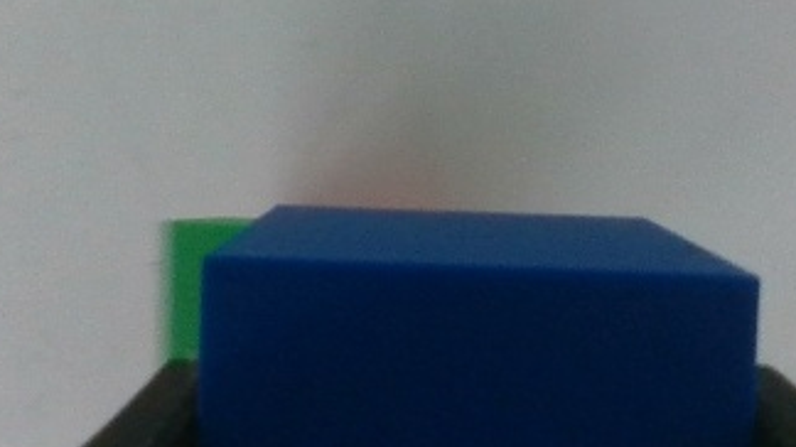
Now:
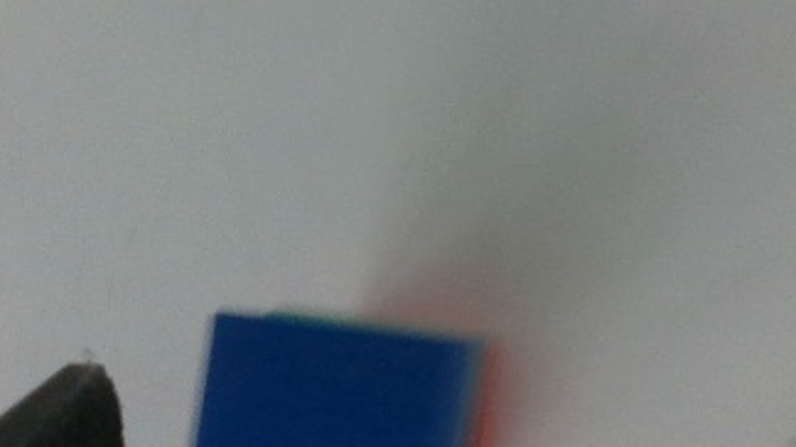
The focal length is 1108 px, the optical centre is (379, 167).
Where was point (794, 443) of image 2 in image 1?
[795, 303]
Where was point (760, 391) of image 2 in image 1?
[753, 249]
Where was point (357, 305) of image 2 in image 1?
[283, 200]
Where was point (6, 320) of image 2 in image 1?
out of view
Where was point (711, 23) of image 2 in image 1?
out of view
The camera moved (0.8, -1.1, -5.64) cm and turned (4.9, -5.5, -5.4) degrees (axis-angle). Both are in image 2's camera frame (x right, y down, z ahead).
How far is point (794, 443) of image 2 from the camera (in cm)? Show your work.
Same point in image 1: (795, 303)
Lens distortion: small
Corrected for the turn = (795, 303) rotated by (-4.9, 5.5, 5.4) degrees = (909, 455)
Disparity in x = 909 − 794 = 115 px
Pixels from centre = 909 − 379 = 530 px
Depth = (focal length × move right − pixels from centre × move ahead) ÷ disparity = (1108 × 0.8 − 530 × (-5.64)) ÷ 115 = (886.4 − (-2989.2)) ÷ 115 = 3875.6 ÷ 115 = 33.7 cm
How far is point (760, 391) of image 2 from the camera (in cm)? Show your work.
Same point in image 1: (753, 249)
Lens distortion: small
Corrected for the turn = (753, 249) rotated by (-4.9, 5.5, 5.4) degrees = (866, 392)
Disparity in x = 866 − 760 = 106 px
Pixels from centre = 866 − 379 = 487 px
Depth = (focal length × move right − pixels from centre × move ahead) ÷ disparity = (1108 × 0.8 − 487 × (-5.64)) ÷ 106 = (886.4 − (-2746.68)) ÷ 106 = 3633.08 ÷ 106 = 34.3 cm
